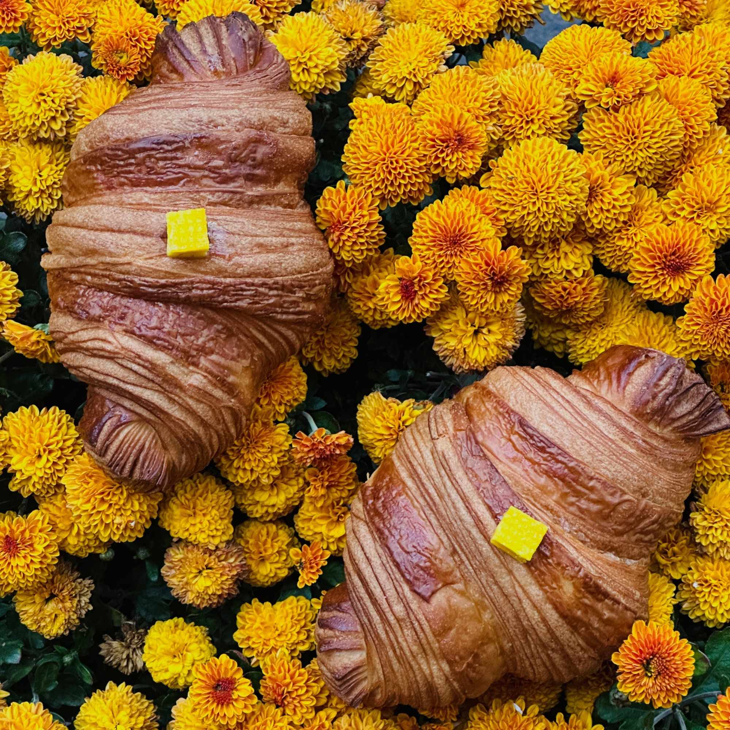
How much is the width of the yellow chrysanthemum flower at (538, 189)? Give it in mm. 37 mm
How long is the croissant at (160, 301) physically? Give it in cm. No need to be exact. 17 cm
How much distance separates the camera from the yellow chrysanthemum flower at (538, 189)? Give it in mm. 423 mm
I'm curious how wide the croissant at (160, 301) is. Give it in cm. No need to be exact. 10 cm
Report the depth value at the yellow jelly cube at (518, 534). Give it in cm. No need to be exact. 39 cm
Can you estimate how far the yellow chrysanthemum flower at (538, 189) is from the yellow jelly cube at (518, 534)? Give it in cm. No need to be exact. 12 cm
